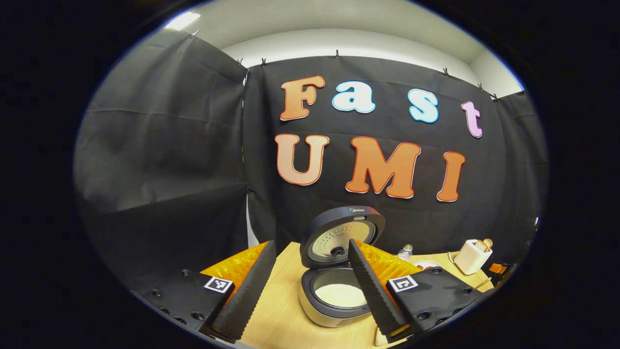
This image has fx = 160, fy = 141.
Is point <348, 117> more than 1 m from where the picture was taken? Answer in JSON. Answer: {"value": false}
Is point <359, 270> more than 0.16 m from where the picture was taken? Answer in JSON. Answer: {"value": false}
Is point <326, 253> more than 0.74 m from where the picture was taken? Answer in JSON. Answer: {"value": false}
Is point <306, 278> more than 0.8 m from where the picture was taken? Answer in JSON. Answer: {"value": false}
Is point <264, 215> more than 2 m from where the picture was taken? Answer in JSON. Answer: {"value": false}
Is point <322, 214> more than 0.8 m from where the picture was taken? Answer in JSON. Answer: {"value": false}
